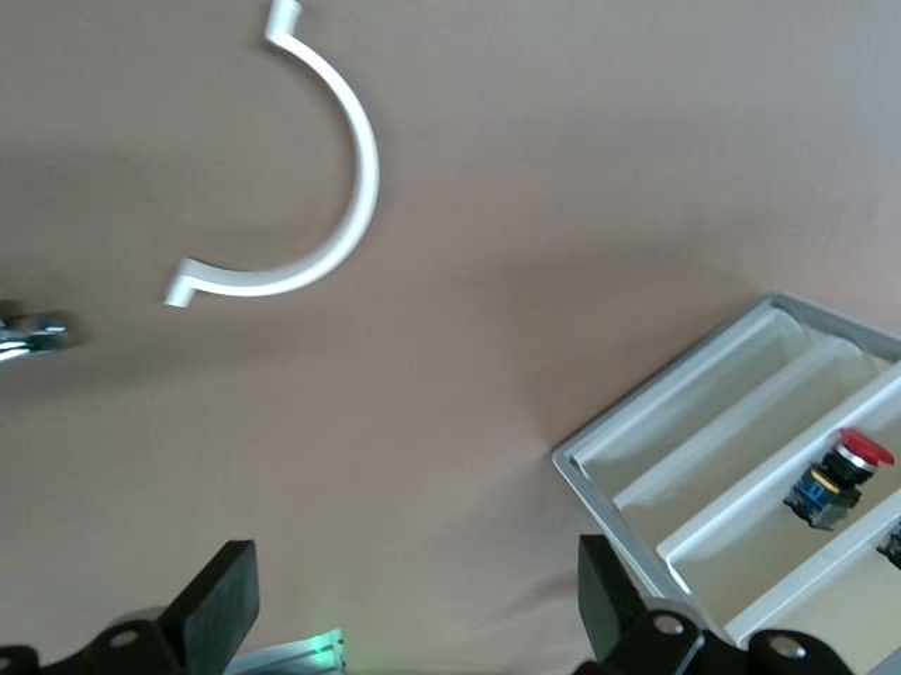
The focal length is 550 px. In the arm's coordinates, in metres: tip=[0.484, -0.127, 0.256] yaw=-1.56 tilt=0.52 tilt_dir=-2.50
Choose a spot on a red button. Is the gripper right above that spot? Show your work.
Red button: pixel (846, 471)
Where the gripper would land: (323, 273)
Gap right in the image ~ 0.352 m
Gap up in the image ~ -0.152 m
Image right, in the arm's axes = (cos(yaw), sin(yaw)) = (cos(-1.56), sin(-1.56)) = (0.011, -1.000)
Image up, in the arm's axes = (-sin(yaw), cos(yaw)) = (1.000, 0.011)
Move = gap right * image right + gap up * image up = 0.352 * (0.011, -1.000) + (-0.152) * (1.000, 0.011) = (-0.148, -0.354) m
Target = tip + move = (0.484, -0.127) + (-0.148, -0.354) = (0.336, -0.481) m
Distance to move = sqrt((-0.148)**2 + (-0.354)**2) = 0.384 m
Lined up (within 0.02 m)? 0.384 >= 0.02, so no
